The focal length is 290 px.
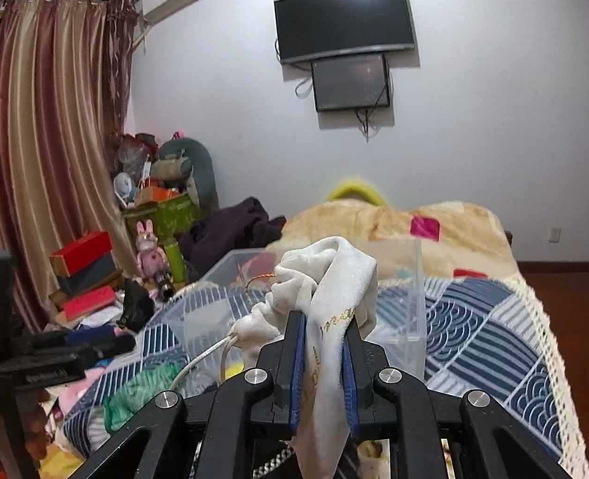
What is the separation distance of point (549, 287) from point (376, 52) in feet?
5.390

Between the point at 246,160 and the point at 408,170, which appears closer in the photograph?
the point at 408,170

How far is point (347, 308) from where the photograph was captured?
0.110 meters

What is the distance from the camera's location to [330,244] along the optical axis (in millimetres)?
141

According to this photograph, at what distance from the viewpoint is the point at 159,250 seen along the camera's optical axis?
112.7 cm

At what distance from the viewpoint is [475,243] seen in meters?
0.667

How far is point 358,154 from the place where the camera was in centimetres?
152.2

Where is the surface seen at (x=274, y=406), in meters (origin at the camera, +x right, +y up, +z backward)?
(-0.006, -0.044, -0.067)

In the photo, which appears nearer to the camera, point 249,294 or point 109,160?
point 249,294

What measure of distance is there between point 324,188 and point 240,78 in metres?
0.869

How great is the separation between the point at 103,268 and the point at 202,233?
0.530 meters

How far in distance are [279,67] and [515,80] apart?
1333mm

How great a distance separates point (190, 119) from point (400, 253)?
74.45 inches

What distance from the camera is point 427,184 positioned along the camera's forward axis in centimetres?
143.9

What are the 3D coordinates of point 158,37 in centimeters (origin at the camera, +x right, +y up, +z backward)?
(-107.3, 154.4, -162.2)

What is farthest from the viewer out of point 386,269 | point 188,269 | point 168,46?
point 168,46

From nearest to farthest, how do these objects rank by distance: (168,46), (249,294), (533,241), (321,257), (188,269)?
(321,257) < (249,294) < (188,269) < (533,241) < (168,46)

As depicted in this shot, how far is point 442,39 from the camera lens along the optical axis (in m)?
1.098

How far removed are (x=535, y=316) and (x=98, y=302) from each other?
1.113 metres

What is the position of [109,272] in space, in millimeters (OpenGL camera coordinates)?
(-819, -134, -1084)

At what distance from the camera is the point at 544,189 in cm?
116.3

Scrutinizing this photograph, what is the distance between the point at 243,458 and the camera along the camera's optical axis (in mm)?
47
